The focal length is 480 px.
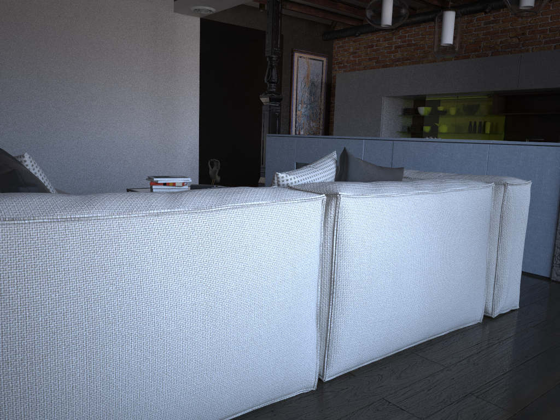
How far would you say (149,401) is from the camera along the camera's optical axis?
1.17m

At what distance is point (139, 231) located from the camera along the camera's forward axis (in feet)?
3.75

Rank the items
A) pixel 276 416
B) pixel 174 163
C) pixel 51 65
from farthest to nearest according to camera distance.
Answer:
1. pixel 174 163
2. pixel 51 65
3. pixel 276 416

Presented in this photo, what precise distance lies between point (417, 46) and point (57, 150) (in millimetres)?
5142

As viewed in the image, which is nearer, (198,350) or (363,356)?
(198,350)

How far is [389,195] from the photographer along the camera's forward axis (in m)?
1.73

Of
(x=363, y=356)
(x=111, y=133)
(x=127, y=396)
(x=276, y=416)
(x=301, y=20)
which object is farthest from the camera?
(x=301, y=20)

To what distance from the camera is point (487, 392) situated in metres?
1.62

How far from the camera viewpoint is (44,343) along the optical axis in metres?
1.01

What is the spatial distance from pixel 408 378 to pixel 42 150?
211 inches

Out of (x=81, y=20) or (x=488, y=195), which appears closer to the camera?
(x=488, y=195)

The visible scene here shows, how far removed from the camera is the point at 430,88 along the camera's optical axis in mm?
6174

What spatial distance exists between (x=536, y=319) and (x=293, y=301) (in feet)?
4.89

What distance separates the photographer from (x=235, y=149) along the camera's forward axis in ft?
29.5

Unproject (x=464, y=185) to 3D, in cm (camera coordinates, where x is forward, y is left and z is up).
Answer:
(207, -79, 12)

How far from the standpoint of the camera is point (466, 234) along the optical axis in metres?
2.01

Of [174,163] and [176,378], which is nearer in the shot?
[176,378]

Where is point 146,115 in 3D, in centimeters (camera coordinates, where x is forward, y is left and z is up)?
(648, 179, 130)

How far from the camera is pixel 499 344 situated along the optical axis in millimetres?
2010

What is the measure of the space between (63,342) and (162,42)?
20.1 feet

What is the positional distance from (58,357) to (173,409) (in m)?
0.34

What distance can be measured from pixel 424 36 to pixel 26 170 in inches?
263

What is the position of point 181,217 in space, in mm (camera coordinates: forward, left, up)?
(1217, 248, -12)
